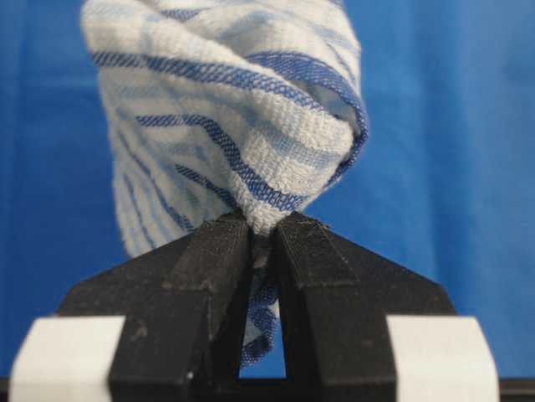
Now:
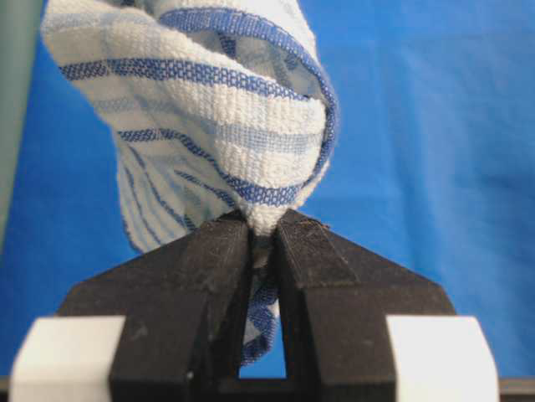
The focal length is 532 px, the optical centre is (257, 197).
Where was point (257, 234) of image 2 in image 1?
moved
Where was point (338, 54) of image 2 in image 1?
out of view
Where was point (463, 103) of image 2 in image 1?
out of view
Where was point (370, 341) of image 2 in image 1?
on the gripper
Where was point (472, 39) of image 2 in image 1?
out of view
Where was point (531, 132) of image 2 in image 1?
out of view
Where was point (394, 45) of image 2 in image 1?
out of view
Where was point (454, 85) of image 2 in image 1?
out of view
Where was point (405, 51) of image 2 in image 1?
out of view
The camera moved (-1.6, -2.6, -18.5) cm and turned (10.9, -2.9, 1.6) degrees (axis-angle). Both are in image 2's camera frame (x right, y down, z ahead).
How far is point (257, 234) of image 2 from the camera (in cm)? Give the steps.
Same point in image 1: it moved, so can't triangulate
Depth: about 13.3 cm
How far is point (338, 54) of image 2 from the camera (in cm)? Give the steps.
Same point in image 1: out of view, so can't triangulate
Depth: about 64.9 cm
